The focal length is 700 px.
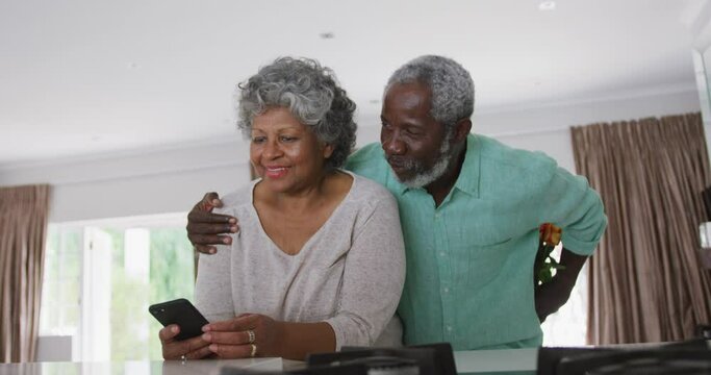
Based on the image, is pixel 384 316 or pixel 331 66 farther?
pixel 331 66

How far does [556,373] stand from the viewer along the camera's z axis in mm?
602

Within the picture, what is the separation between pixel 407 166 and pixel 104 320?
767 cm

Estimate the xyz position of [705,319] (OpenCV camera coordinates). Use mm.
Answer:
(3107, 1170, 6191)

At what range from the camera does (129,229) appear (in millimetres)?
8625

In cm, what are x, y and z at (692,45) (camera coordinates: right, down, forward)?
(235, -99, 487)

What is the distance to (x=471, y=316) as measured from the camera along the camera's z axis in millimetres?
1687

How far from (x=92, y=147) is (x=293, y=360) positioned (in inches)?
281

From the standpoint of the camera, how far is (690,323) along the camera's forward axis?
6266 mm

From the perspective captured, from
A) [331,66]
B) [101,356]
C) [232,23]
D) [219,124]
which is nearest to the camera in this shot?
[232,23]

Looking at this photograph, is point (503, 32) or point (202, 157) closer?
point (503, 32)

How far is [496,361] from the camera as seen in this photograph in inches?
38.0

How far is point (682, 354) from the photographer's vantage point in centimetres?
54

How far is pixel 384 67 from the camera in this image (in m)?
5.49

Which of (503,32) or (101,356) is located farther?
(101,356)

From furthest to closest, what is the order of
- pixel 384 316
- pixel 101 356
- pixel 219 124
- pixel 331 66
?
pixel 101 356
pixel 219 124
pixel 331 66
pixel 384 316

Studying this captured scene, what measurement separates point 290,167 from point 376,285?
332 millimetres

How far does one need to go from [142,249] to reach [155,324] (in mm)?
999

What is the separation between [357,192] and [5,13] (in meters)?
3.54

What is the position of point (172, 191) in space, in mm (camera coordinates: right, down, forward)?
(-2097, 42, 7980)

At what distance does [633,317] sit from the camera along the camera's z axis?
6.36 m

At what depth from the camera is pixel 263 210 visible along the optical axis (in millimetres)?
1570

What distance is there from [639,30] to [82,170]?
6.32 m
